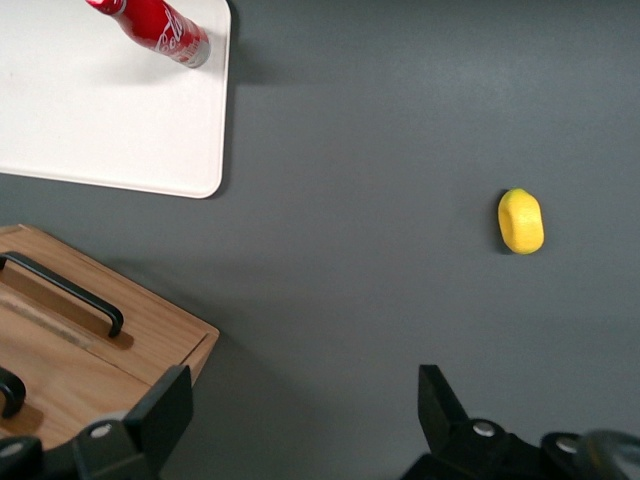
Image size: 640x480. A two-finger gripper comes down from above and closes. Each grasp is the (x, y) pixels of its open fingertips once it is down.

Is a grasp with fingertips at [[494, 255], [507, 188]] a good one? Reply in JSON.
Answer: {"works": false, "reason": "slips"}

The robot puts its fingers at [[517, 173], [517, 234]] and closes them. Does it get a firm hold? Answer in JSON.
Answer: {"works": false, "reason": "finger_hits_object"}

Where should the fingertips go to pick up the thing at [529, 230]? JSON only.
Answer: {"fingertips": [[486, 223], [550, 221]]}

